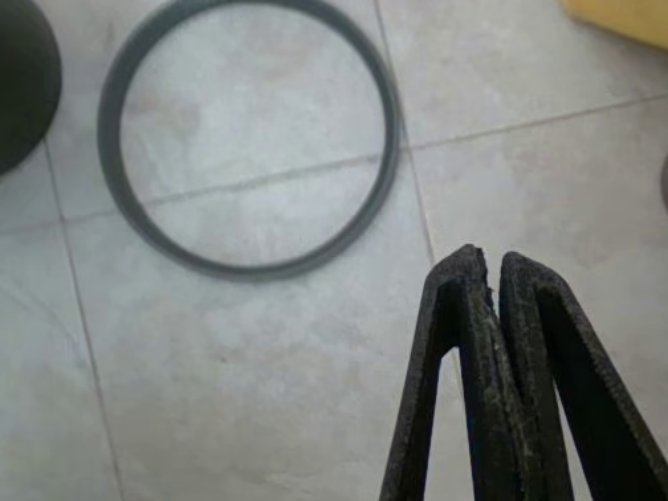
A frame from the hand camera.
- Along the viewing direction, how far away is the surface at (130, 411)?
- around 29.4 in
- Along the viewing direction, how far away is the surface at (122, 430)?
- around 29.4 in
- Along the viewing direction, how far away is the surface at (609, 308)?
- around 28.6 in
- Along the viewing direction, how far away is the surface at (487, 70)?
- around 29.4 in
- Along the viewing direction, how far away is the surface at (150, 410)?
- around 29.4 in
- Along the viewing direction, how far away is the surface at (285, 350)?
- around 29.2 in
